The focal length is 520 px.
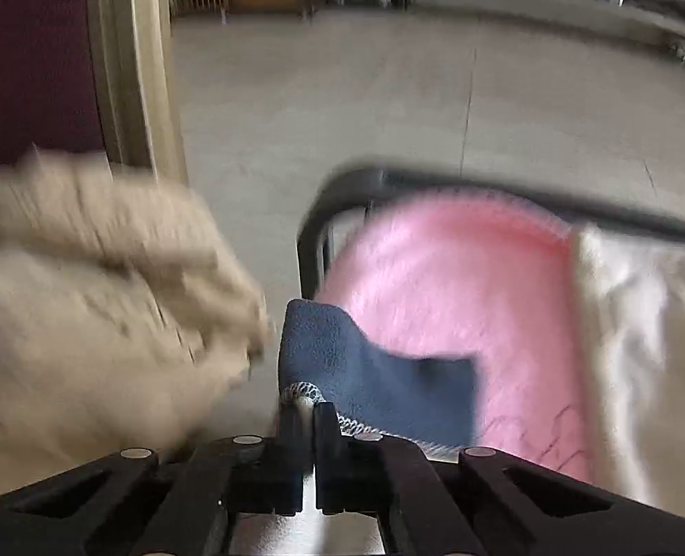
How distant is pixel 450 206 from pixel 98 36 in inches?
7.01

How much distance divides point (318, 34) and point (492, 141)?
86.5 centimetres

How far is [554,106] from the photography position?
4.057 ft

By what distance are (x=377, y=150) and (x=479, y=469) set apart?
40.07 inches

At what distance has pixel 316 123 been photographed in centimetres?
115.1

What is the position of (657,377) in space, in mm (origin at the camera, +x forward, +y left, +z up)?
(177, -127, -39)

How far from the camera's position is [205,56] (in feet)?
5.03

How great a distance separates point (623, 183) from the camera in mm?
983

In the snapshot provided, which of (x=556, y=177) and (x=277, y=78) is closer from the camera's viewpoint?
(x=556, y=177)

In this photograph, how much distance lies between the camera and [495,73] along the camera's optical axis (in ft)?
4.54

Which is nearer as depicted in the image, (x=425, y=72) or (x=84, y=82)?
(x=84, y=82)

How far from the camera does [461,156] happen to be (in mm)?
1040

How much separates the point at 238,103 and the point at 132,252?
48.05 inches

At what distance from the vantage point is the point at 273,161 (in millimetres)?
1043

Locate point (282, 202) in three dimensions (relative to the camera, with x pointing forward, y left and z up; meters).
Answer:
(0.937, 0.110, 0.138)

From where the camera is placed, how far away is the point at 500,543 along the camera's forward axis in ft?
0.24

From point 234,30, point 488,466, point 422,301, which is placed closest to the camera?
point 488,466

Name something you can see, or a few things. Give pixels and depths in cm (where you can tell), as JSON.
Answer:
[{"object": "pink blanket", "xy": [454, 276], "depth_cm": 22.1}, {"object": "beige garment", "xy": [87, 304]}]
